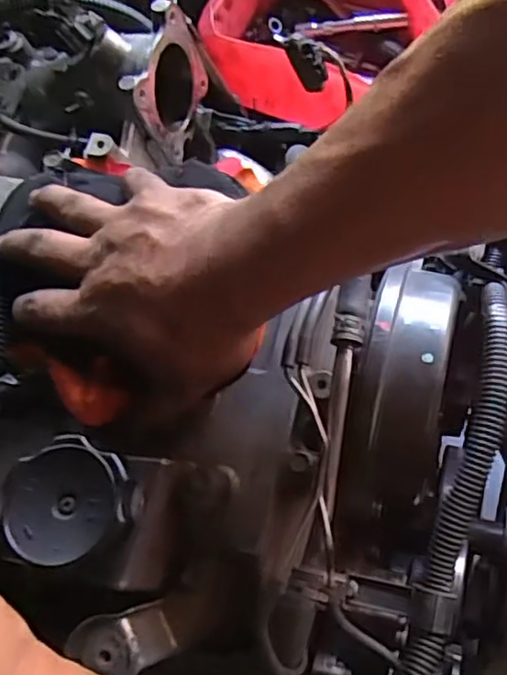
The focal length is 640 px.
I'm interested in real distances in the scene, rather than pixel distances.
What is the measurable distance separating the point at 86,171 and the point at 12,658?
283 mm

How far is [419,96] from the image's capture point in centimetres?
22.3

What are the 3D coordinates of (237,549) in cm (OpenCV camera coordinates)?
(-0.7, 12.2, 37.0)

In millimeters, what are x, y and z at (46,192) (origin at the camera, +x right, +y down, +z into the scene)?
(-118, -84, 387)

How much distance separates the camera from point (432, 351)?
362 mm

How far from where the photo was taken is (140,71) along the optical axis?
42.3cm

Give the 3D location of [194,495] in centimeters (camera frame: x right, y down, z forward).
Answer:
(-3.0, 8.6, 35.4)

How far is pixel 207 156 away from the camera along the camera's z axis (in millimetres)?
554

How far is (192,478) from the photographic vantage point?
35.5 cm

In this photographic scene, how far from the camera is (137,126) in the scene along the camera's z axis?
44.4cm

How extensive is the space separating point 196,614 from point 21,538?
105 mm

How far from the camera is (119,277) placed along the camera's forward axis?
329 mm

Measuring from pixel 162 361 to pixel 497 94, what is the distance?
202 millimetres

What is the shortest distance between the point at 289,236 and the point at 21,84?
0.944 feet

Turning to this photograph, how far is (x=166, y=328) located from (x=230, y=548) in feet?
0.446

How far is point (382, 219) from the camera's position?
0.256 meters

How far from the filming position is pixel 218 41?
605 mm

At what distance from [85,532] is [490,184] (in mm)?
242
